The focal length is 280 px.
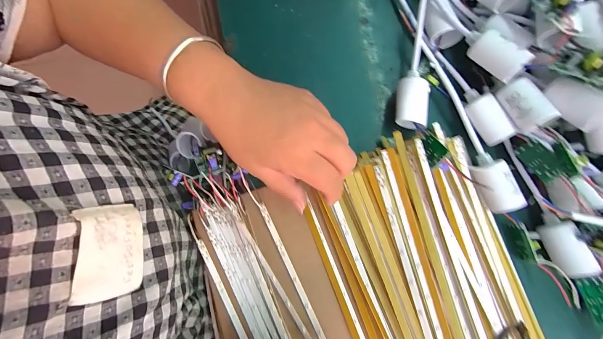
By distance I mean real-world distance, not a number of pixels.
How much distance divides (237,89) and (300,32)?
139mm

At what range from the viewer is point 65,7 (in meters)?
0.220

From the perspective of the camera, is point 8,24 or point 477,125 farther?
point 477,125

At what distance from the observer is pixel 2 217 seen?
5.34 inches

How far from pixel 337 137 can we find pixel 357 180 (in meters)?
0.059

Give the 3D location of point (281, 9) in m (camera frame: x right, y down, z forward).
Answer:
(-0.022, -0.179, 0.317)

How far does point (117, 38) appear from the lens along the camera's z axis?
0.228 meters

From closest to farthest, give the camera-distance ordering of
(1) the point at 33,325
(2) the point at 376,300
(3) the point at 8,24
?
(1) the point at 33,325 < (3) the point at 8,24 < (2) the point at 376,300

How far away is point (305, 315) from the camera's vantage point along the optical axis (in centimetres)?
25.6

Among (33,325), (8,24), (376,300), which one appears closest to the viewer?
(33,325)

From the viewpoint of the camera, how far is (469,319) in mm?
231

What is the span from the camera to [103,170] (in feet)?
0.625

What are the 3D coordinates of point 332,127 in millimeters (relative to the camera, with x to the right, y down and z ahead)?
(24, -33, 221)

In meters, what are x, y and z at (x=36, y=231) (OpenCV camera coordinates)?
(-0.138, 0.032, 0.148)

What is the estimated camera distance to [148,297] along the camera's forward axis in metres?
0.194

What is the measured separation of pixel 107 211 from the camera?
0.581ft

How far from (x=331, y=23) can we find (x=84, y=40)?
232 millimetres

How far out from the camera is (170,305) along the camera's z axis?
0.701 ft

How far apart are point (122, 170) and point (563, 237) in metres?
0.367

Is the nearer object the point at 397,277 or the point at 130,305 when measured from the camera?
the point at 130,305

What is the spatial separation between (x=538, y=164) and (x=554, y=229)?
60 mm

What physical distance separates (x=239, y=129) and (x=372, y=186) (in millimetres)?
126

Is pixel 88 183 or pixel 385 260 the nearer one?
pixel 88 183
